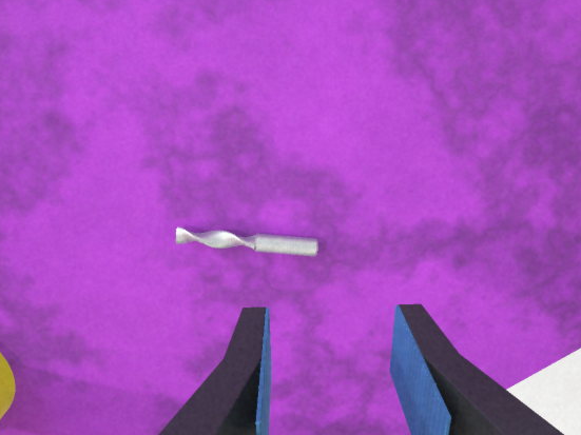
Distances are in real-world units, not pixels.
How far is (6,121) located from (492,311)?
298mm

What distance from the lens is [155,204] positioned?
0.709ft

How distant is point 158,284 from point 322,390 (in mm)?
131

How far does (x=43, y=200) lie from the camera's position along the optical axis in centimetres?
21.3

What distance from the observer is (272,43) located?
18.8 cm

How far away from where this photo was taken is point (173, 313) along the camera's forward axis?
242mm

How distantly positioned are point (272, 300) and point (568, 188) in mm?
184

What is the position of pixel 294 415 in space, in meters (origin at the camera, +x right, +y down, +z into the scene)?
(0.003, 0.138, 0.275)

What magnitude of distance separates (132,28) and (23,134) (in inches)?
3.11

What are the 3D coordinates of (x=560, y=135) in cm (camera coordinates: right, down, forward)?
(14.7, -4.5, 20.9)

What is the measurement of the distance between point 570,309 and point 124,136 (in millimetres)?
289

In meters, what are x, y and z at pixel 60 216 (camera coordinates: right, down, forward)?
(-0.127, -0.001, 0.217)

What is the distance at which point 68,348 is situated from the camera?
0.249 meters

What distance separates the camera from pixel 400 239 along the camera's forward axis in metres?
0.229

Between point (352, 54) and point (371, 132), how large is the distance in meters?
0.040

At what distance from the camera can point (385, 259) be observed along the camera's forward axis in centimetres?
23.3

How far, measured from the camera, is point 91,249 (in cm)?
22.5

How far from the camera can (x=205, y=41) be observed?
18.7cm
